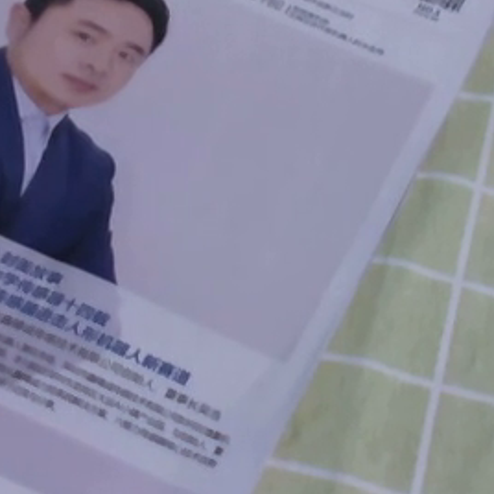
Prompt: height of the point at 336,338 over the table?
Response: It's 0.0 in up.

